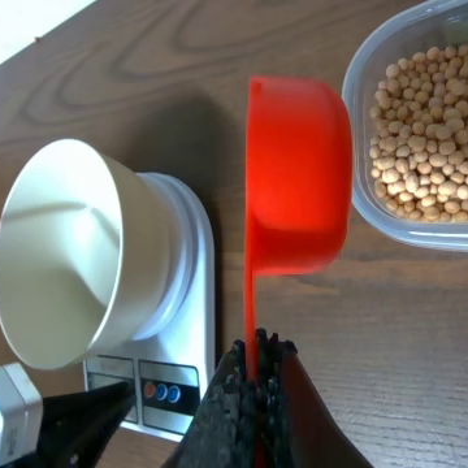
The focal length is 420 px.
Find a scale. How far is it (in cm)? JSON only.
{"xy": [165, 362], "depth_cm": 33.6}
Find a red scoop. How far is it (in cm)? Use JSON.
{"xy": [298, 150], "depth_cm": 9.9}
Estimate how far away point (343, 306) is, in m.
0.281
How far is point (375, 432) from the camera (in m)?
0.260
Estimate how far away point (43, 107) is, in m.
0.540
